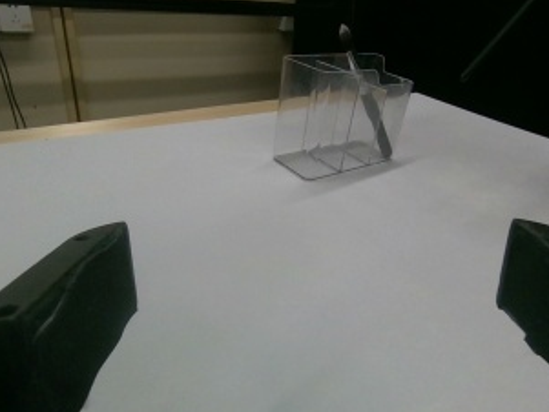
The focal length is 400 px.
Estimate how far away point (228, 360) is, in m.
0.195
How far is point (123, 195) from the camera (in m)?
0.312
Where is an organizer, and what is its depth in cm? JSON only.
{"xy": [343, 97], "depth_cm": 34.1}
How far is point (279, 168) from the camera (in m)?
0.387
